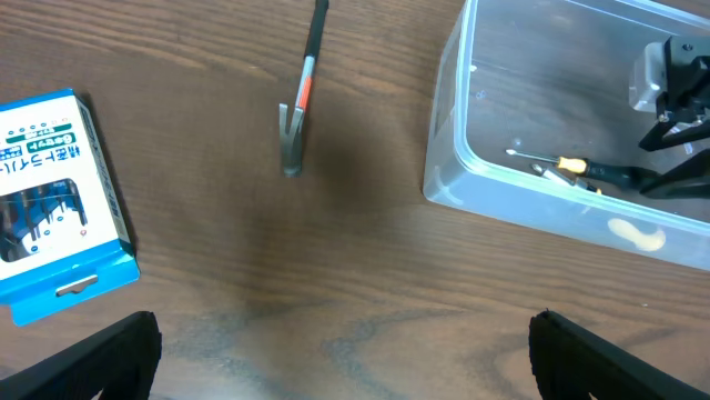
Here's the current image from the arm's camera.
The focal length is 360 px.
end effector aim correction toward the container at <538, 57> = right 19.0 cm, up 4.2 cm
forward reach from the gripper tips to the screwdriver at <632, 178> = 23.1 cm
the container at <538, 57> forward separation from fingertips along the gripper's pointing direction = 33.3 cm
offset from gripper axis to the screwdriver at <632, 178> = right 25.2 cm, down 5.3 cm
